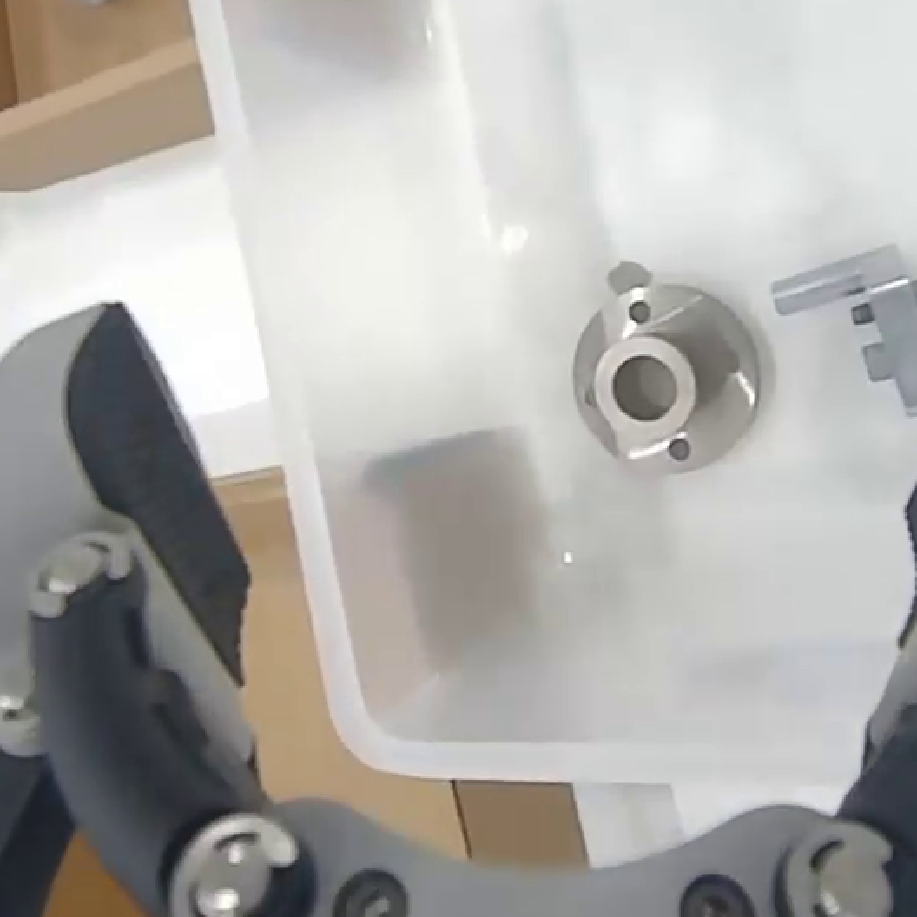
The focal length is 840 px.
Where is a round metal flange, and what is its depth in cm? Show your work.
Position in the image: (667, 379)
Opposite edges: (581, 335), (752, 420)
Apparent size = √((752 − 581)² + (420 − 335)²) = 191 px
Real size ≈ 5.4 cm
Depth = focal length × real size / apparent size = 840 × 5.4 / 191 = 23.7 cm
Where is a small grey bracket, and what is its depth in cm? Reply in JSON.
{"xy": [884, 296], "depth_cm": 21.2}
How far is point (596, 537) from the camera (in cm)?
25.7
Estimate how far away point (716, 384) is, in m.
0.231
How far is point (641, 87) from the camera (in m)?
0.241
